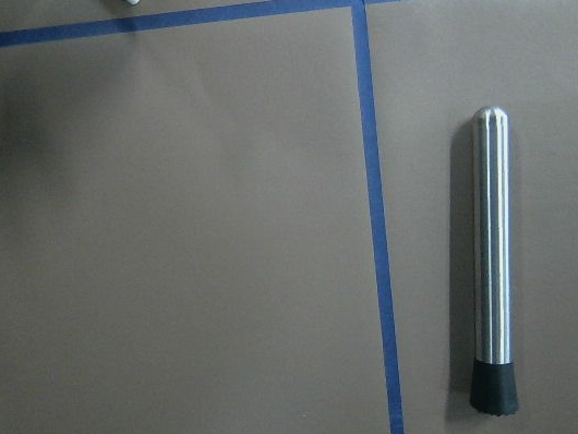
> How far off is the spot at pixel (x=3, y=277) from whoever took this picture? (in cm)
~36.8 cm.
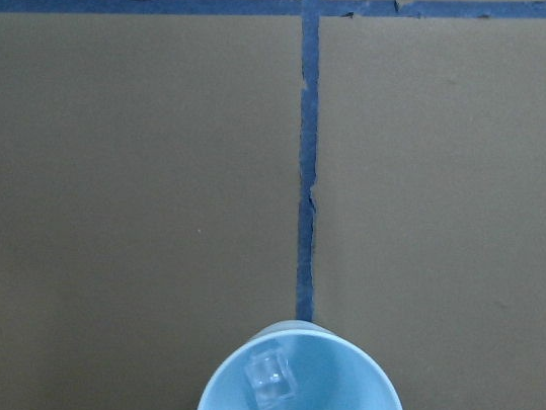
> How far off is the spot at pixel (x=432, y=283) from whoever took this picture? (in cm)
~25.4 cm.
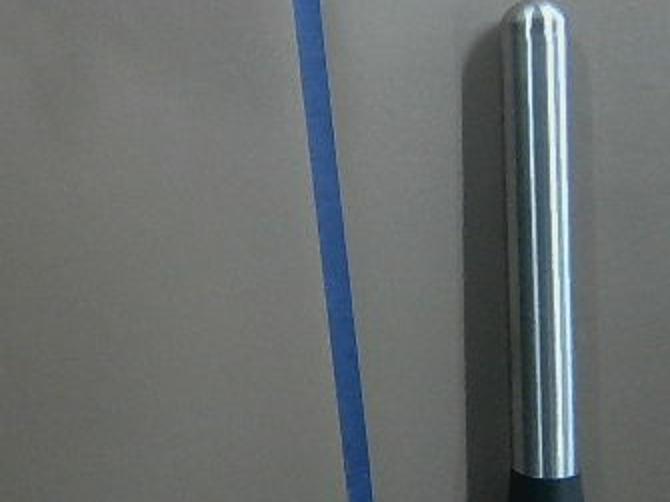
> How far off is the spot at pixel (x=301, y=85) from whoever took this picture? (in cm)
~34.1 cm.
